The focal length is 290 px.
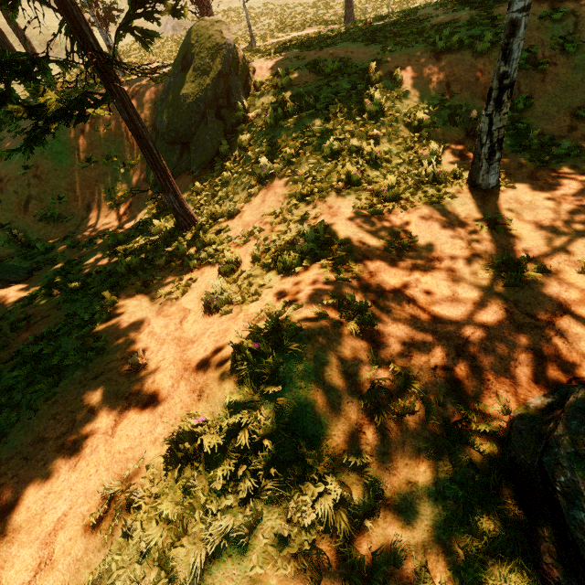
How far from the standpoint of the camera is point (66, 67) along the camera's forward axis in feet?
19.3

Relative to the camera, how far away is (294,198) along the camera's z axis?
324 inches

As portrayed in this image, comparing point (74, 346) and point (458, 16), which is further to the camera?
point (458, 16)

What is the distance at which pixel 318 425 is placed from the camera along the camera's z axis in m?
3.28

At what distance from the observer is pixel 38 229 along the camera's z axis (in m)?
12.6

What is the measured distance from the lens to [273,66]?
40.3 ft

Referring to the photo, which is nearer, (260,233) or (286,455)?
(286,455)

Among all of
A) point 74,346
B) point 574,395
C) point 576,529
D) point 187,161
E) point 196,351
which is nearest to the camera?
point 576,529

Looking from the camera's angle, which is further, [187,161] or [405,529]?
[187,161]

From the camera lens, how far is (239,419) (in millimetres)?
3080

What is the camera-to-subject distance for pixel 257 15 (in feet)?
88.0

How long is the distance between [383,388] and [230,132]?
11.4m

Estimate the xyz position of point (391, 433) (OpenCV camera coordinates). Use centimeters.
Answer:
(114, 162, 337)

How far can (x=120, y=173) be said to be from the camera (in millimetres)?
13039

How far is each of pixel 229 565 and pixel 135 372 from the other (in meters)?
3.27

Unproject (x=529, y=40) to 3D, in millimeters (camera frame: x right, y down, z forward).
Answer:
(8116, -8616, 10008)

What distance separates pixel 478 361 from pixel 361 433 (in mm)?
1878

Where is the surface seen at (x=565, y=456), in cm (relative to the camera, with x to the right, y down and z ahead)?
(228, 137, 244)

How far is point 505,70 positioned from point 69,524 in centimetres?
1012

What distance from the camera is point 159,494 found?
3.10 m

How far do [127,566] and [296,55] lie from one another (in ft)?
53.3

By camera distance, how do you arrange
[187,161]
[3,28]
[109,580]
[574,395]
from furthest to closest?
1. [3,28]
2. [187,161]
3. [574,395]
4. [109,580]

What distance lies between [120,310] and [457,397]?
21.9 ft
